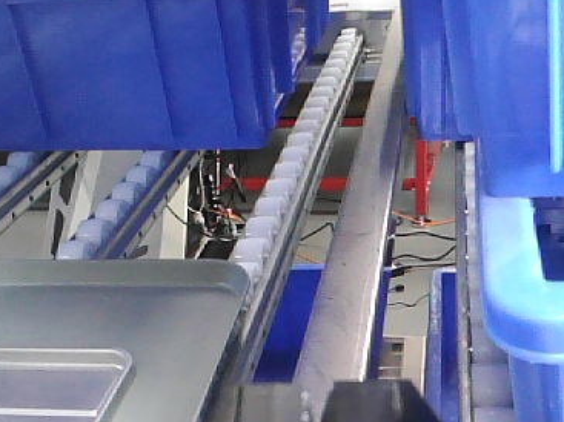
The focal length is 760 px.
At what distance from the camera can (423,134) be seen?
0.820 metres

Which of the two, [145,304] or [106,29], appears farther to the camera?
[106,29]

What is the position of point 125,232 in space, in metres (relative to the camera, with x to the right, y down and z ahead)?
(-0.153, 0.021, 0.742)

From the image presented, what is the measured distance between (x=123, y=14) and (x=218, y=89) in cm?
10.8

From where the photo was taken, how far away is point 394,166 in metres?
0.704

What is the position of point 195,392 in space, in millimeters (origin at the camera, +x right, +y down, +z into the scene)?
(-46, 98, 409)

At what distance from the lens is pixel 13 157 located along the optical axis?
85.3cm

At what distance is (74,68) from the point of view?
737 mm

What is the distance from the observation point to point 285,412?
0.101 metres

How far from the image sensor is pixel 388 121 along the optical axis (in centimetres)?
79.8

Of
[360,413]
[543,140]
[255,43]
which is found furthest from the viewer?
[255,43]

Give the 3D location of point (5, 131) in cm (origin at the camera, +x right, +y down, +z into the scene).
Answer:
(-28.2, -8.1, 78.7)

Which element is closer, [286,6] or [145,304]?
[145,304]

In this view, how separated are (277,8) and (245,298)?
382 mm

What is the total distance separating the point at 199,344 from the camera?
17.73 inches

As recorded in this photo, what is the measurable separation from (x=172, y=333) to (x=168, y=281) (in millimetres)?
62

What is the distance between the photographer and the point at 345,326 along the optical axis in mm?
443

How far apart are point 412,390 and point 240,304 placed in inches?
15.06

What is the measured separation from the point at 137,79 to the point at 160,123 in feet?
0.157

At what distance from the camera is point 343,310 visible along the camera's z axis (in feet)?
1.508

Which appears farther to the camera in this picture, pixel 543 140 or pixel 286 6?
pixel 286 6

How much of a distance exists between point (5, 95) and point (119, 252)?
199 mm

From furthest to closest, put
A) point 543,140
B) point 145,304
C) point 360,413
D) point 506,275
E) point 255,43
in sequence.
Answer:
point 255,43 → point 145,304 → point 543,140 → point 506,275 → point 360,413
